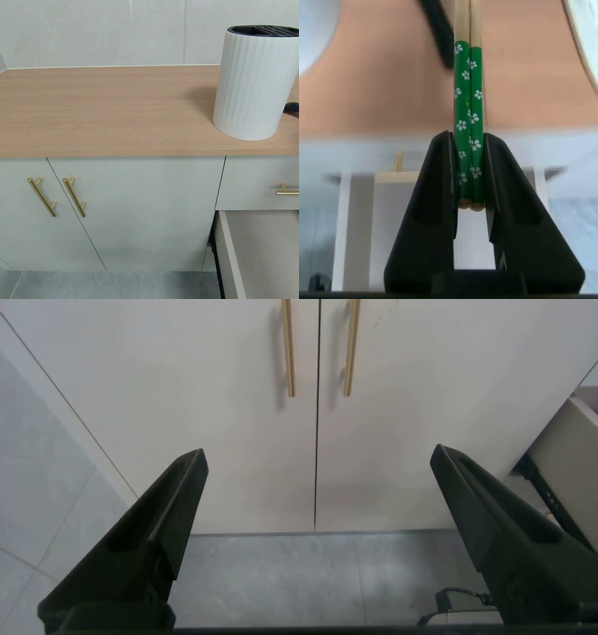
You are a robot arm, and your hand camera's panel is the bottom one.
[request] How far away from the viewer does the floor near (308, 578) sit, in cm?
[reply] 77.1
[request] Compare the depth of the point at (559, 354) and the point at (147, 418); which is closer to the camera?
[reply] point at (559, 354)
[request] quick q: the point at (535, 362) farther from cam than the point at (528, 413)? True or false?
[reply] false
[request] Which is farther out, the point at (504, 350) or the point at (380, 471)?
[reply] point at (380, 471)
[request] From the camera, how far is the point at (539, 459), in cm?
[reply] 60.7
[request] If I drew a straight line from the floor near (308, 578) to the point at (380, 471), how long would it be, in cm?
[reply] 35.8
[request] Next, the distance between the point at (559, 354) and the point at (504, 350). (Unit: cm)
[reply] 7.9
